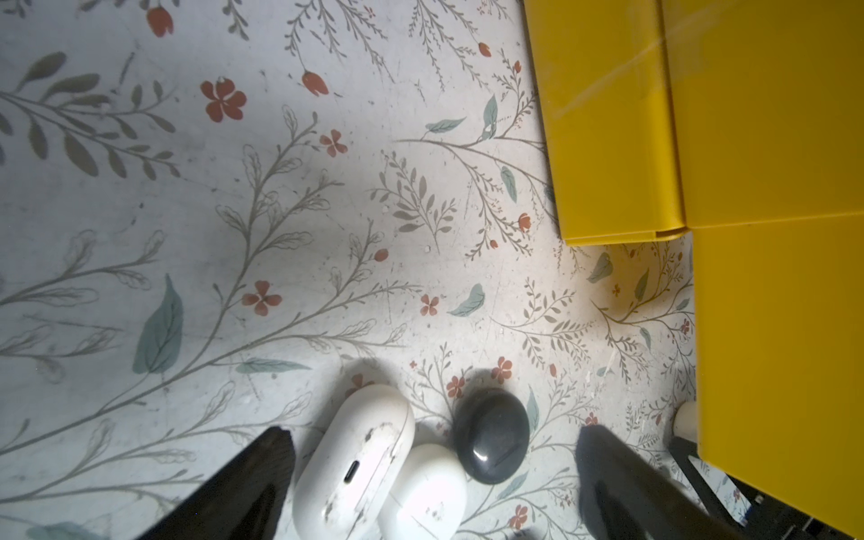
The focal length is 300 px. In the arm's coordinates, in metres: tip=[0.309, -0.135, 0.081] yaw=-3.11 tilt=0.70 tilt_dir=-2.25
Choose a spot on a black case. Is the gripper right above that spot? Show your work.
Black case: pixel (490, 434)
Going straight down, the gripper lands at: (377, 390)
Offset right in the picture: about 0.064 m
Offset up in the picture: about -0.033 m
Picture right, in the arm's axes = (cos(yaw), sin(yaw)) = (cos(-3.11), sin(-3.11)) = (-1.000, -0.032)
Picture up, in the arm's axes = (-sin(yaw), cos(yaw)) = (0.032, -1.000)
Move = offset right * picture right + offset up * picture up = 0.064 * (-1.000, -0.032) + (-0.033) * (0.032, -1.000) = (-0.065, 0.031) m
Target = tip + move = (0.309, -0.135) + (-0.065, 0.031) = (0.244, -0.104) m
Length of the move = sqrt((-0.065)^2 + 0.031^2) = 0.072 m
Lined up (within 0.02 m)? 0.072 >= 0.02, so no
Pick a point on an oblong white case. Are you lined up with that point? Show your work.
Oblong white case: pixel (355, 458)
Going straight down, the gripper lands at: (377, 390)
Offset right in the picture: about -0.012 m
Offset up in the picture: about -0.024 m
Picture right, in the arm's axes = (cos(yaw), sin(yaw)) = (cos(-3.11), sin(-3.11)) = (-1.000, -0.032)
Picture up, in the arm's axes = (-sin(yaw), cos(yaw)) = (0.032, -1.000)
Move = offset right * picture right + offset up * picture up = -0.012 * (-1.000, -0.032) + (-0.024) * (0.032, -1.000) = (0.011, 0.024) m
Target = tip + move = (0.309, -0.135) + (0.011, 0.024) = (0.320, -0.111) m
Length of the move = sqrt(0.011^2 + 0.024^2) = 0.026 m
Lined up (within 0.02 m)? 0.026 >= 0.02, so no
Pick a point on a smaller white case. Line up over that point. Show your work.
Smaller white case: pixel (426, 491)
Going straight down, the gripper lands at: (377, 390)
Offset right in the picture: about 0.024 m
Offset up in the picture: about -0.050 m
Picture right, in the arm's axes = (cos(yaw), sin(yaw)) = (cos(-3.11), sin(-3.11)) = (-1.000, -0.032)
Picture up, in the arm's axes = (-sin(yaw), cos(yaw)) = (0.032, -1.000)
Move = offset right * picture right + offset up * picture up = 0.024 * (-1.000, -0.032) + (-0.050) * (0.032, -1.000) = (-0.026, 0.049) m
Target = tip + move = (0.309, -0.135) + (-0.026, 0.049) = (0.283, -0.086) m
Length of the move = sqrt((-0.026)^2 + 0.049^2) = 0.055 m
Lined up to begin with (within 0.02 m)? 0.055 >= 0.02, so no
